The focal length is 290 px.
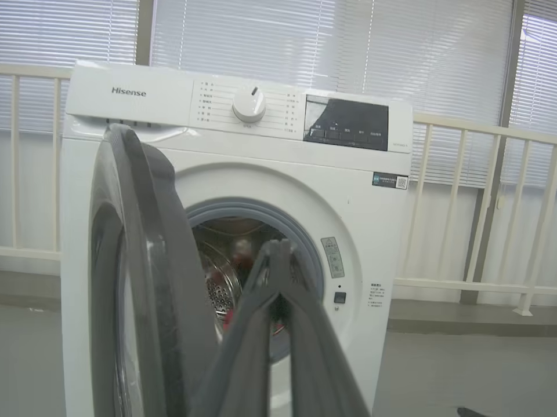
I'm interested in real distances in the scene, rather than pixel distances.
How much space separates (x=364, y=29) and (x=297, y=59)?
33.4cm

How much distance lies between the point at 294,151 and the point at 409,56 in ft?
3.701

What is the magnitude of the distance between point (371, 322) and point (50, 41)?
1.507m

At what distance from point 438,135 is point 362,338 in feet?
3.337

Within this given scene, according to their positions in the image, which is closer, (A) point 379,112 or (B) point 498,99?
(A) point 379,112

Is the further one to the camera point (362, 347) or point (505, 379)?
point (505, 379)

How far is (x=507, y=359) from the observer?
1123mm

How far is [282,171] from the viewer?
48.7cm

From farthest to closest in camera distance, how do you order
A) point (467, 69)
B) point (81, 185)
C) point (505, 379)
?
point (467, 69) → point (505, 379) → point (81, 185)

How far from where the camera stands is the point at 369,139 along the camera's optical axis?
1.648 feet

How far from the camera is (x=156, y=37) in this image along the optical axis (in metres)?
1.158

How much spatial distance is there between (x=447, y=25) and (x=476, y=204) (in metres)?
0.841

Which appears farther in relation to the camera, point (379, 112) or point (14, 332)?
point (14, 332)

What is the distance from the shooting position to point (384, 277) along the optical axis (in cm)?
52.2

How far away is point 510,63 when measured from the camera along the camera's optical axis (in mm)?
1255

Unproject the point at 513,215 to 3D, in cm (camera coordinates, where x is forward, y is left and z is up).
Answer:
(125.3, -106.8, -3.1)

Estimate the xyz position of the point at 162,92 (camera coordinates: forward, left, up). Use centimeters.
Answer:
(47.6, 19.8, 19.8)

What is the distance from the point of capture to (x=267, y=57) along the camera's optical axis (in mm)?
1213

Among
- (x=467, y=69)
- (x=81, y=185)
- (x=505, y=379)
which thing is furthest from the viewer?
(x=467, y=69)

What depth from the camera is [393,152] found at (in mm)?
506

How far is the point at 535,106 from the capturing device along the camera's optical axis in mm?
1281

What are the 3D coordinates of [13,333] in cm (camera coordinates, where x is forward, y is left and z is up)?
(101.7, 98.5, -46.9)

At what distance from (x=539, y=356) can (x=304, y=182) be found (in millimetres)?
1403
